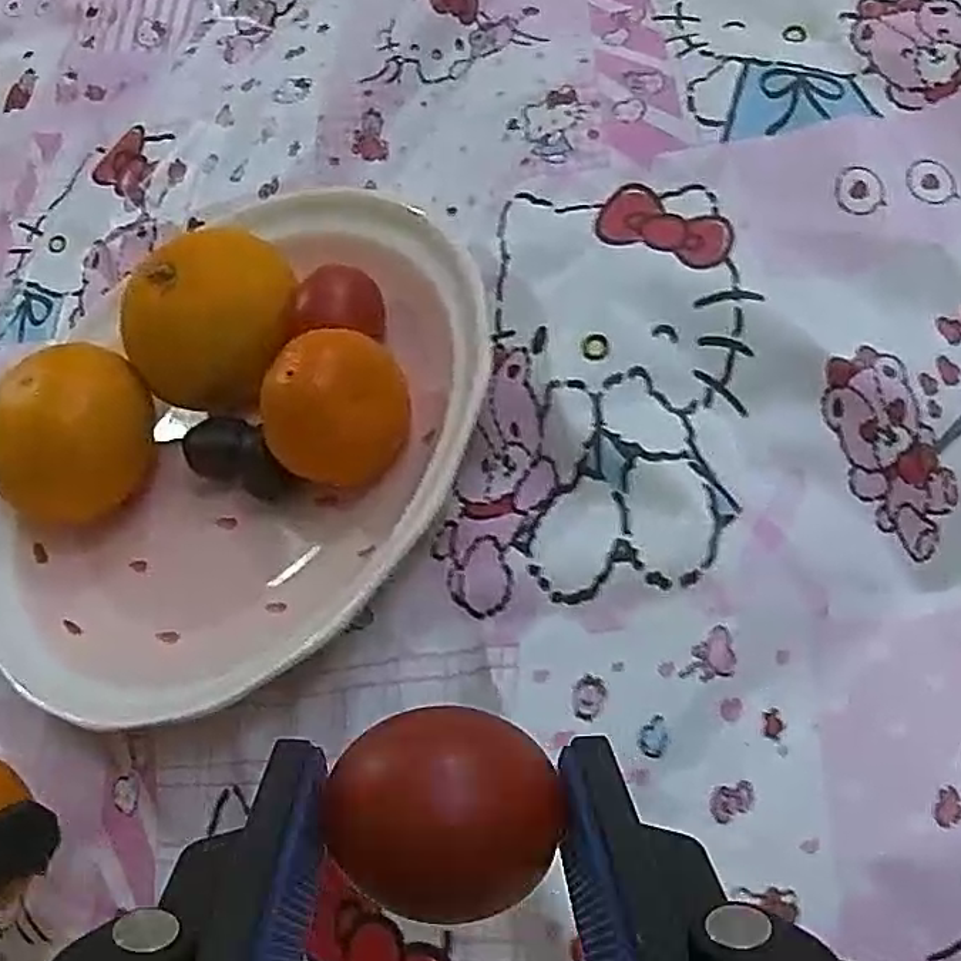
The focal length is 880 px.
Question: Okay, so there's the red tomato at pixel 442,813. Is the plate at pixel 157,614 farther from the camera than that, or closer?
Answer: farther

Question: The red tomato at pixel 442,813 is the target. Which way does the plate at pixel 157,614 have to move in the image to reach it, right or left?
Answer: right

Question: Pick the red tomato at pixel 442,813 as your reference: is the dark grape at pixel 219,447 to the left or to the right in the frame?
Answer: left

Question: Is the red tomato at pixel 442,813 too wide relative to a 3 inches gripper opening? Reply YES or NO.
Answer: NO

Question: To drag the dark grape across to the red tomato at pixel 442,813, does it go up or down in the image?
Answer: down

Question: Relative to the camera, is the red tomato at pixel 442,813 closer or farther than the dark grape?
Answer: closer

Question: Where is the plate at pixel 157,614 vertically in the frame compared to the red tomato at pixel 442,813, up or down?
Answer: up

